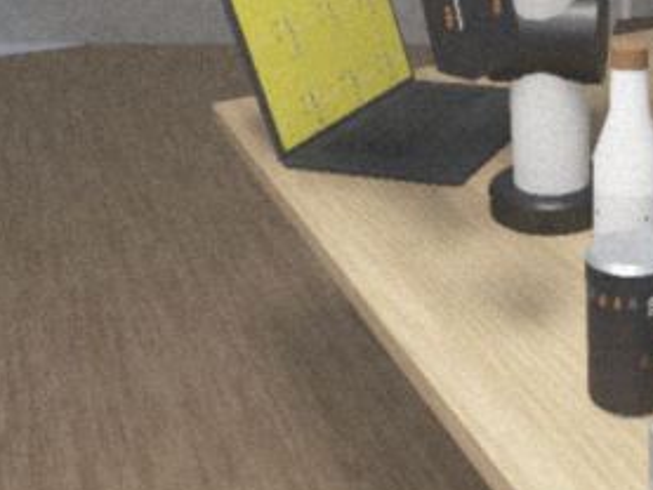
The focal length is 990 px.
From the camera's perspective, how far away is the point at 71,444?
79.13 inches

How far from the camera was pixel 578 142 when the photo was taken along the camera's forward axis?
3.152 ft

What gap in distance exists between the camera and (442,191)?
110.9 cm

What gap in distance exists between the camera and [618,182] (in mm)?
757

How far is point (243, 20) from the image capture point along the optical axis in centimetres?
118.5

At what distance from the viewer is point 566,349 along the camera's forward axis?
0.785 m
